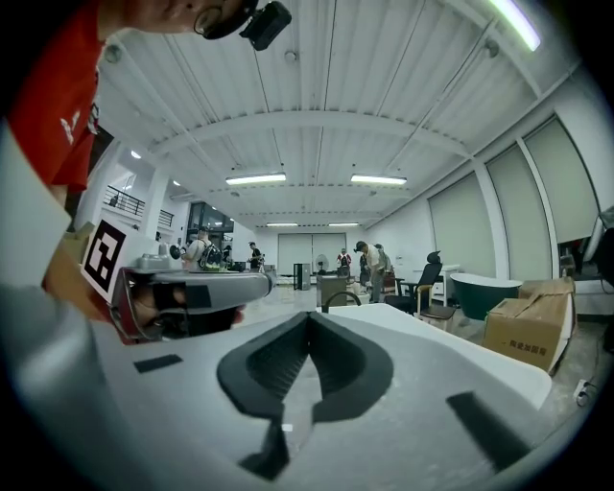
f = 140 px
### Tell me the distance from the camera to the point at column 305, row 168. Use metres. Digits only.
2.82

### Tell me the distance from the camera to the point at column 376, row 124. Use metres. Digits only.
1.53

### Tell me the distance from the camera to the point at column 257, row 118. Use metres. Digits only.
1.52

### Tell me the distance from the camera to the point at column 416, row 167. Use metres. Digits only.
2.47

### Tell me the distance from the camera to the point at column 208, row 164. Use metres. Digits only.
2.37

### Tell me the distance from the camera to the point at column 264, row 244. Use metres. Digits only.
6.33

### what is distance of the point at column 276, row 141 to the camera
Use metres. Digits only.
2.05

